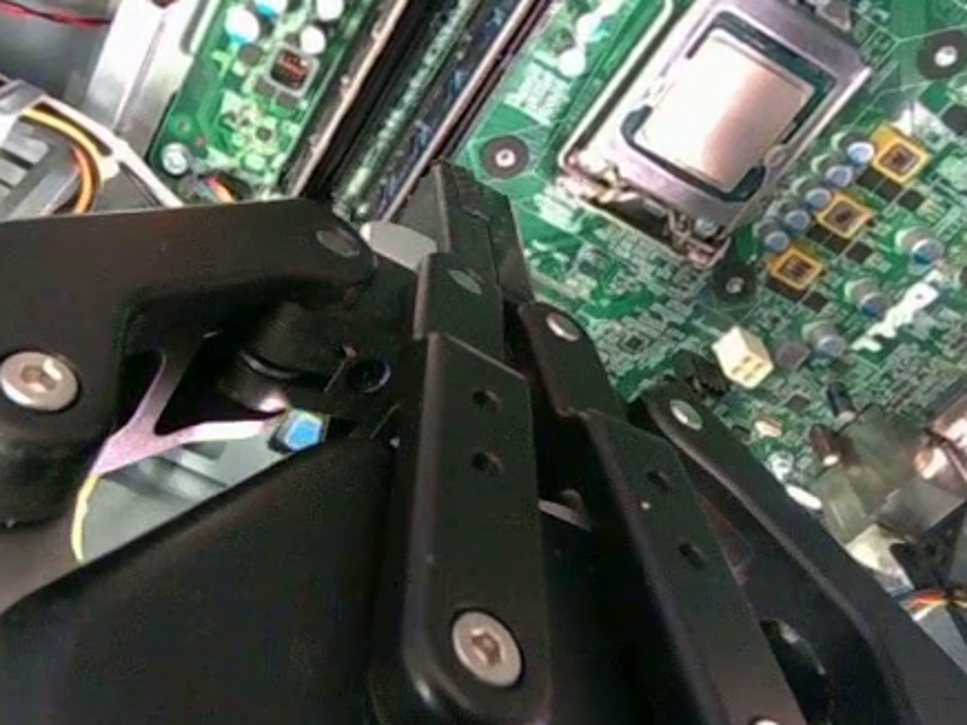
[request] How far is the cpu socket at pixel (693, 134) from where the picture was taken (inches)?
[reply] 8.4 in from the camera.
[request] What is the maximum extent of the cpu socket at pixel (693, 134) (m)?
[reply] About 0.066 m, I think.
